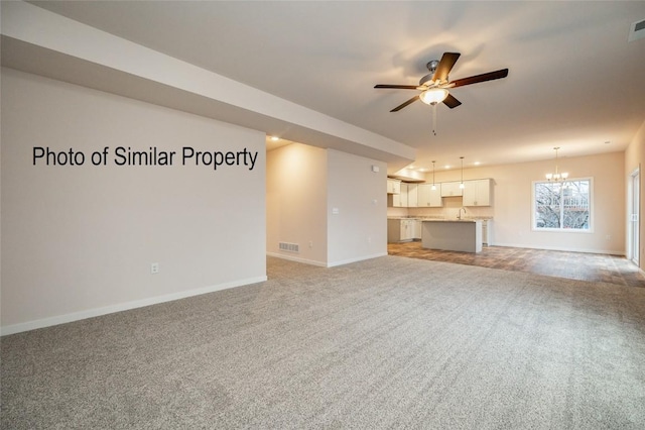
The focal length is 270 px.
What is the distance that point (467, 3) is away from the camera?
2.11 m

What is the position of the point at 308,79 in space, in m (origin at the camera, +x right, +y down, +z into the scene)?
(-0.17, -1.66, 3.31)

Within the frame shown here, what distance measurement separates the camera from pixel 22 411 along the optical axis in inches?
58.9

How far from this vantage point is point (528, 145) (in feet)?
21.0

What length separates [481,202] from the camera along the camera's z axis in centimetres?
898

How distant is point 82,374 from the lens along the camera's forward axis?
6.01ft

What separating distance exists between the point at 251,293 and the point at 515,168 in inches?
356

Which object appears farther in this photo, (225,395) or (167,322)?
(167,322)

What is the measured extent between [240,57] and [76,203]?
2.31 m

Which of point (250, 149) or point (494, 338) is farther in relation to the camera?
point (250, 149)

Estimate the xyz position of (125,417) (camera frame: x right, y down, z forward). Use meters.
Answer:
(-1.06, 1.09, 1.46)

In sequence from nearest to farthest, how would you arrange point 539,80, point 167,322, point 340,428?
point 340,428 < point 167,322 < point 539,80

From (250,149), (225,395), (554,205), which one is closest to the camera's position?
(225,395)

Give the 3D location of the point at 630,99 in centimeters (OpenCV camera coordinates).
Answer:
(431, -162, 379)

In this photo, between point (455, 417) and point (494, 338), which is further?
point (494, 338)

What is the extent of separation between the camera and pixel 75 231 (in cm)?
282

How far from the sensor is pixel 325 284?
13.5 ft

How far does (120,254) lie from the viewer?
3.09 metres

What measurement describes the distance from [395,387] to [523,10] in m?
3.00

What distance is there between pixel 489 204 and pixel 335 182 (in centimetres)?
619

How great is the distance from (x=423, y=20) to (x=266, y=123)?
7.89 ft

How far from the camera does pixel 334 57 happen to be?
285cm

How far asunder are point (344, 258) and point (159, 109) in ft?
13.6
